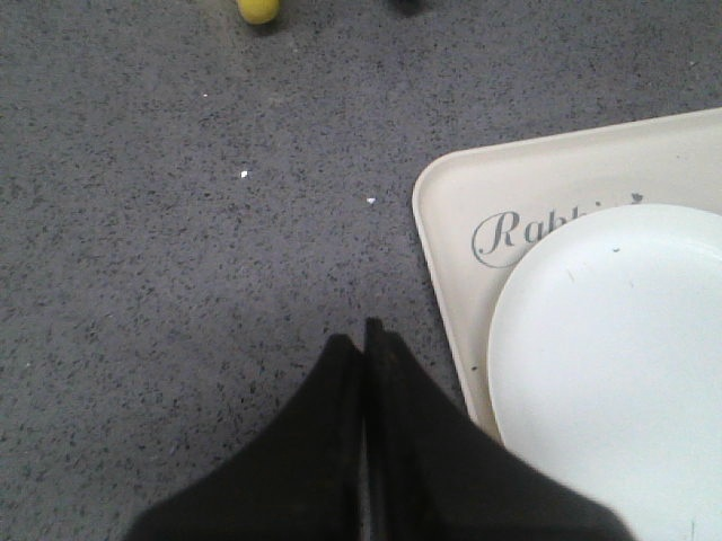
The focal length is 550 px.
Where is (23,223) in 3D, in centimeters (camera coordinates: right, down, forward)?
(-18.8, -1.2, 30.9)

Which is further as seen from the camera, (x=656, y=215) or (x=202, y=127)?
(x=202, y=127)

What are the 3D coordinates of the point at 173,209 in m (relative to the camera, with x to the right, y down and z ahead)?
(-0.107, -0.021, 0.315)

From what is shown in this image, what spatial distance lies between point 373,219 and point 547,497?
255 millimetres

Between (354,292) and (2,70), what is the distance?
0.888 ft

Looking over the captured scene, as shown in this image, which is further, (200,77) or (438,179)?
(200,77)

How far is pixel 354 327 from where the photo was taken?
28.6 cm

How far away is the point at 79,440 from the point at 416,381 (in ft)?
0.747

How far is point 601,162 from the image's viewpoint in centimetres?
32.6

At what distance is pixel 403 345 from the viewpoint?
0.377 feet

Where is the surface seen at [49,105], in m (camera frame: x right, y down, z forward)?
(-0.193, -0.086, 0.344)

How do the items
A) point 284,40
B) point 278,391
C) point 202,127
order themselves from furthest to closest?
point 284,40
point 202,127
point 278,391

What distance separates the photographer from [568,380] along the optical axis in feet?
0.895

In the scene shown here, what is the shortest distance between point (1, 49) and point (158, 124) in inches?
4.95

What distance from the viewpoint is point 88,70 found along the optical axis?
35.6 centimetres

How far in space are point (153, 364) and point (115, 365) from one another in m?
0.019

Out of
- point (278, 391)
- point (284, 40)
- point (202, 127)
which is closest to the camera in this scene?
point (278, 391)

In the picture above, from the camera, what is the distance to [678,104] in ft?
1.143

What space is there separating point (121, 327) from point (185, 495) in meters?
0.246

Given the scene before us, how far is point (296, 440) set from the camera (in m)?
0.077

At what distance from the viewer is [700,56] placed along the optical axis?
1.204 feet

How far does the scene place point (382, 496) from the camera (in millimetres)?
93

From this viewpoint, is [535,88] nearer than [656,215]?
No
